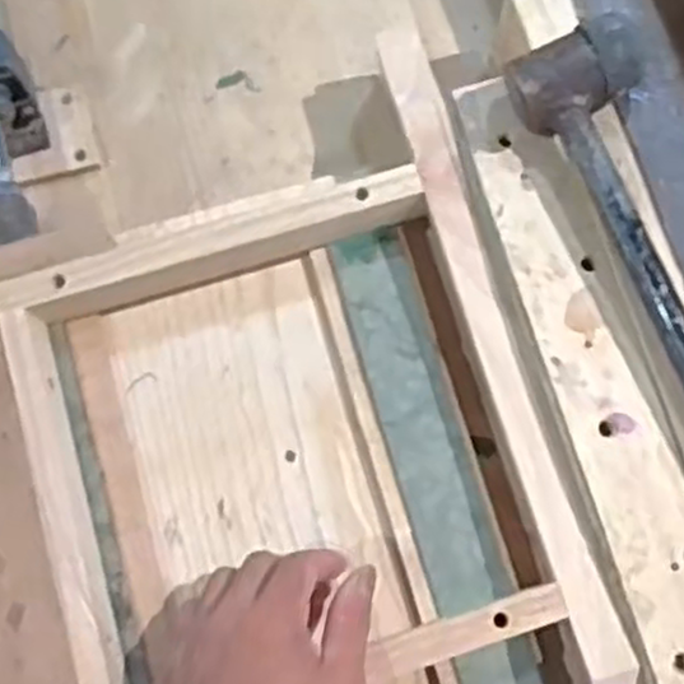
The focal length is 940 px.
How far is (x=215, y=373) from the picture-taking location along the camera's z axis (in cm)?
62.0

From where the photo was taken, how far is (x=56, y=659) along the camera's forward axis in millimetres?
524

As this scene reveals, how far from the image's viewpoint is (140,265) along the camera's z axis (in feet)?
1.914

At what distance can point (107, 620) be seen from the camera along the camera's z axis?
550 millimetres

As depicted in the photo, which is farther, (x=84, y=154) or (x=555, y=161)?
(x=84, y=154)

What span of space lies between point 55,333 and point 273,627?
247mm

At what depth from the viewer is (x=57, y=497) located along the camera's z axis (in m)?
0.555

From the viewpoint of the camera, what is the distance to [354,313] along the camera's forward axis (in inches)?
24.06

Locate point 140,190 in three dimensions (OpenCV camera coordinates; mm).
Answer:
(-138, -105, 671)

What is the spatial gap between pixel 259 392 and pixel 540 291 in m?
0.192

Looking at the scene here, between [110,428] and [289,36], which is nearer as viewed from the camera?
[110,428]

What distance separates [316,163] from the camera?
67.3cm

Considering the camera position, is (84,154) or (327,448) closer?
(327,448)

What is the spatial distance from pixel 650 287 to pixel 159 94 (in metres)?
0.371

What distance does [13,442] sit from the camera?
1.833ft

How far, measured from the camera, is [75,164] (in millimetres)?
670

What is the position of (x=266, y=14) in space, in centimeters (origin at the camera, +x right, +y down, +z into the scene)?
(-5.3, -23.8, 69.7)

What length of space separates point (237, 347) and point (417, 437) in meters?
0.133

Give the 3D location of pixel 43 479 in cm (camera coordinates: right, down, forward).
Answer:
(-16.9, 7.9, 55.4)

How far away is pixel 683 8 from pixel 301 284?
0.355 meters

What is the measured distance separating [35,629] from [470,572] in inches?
9.85
